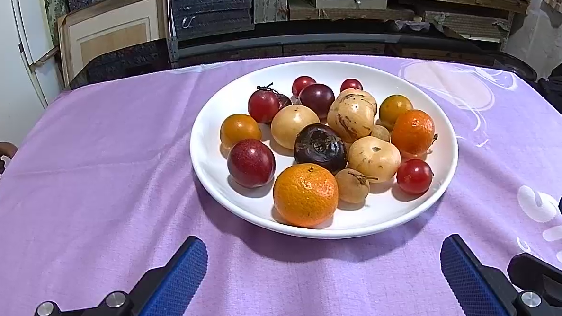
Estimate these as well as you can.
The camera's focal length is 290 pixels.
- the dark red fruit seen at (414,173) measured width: 31 millimetres
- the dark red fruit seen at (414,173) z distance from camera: 229 millimetres
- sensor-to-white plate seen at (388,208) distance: 236 millimetres
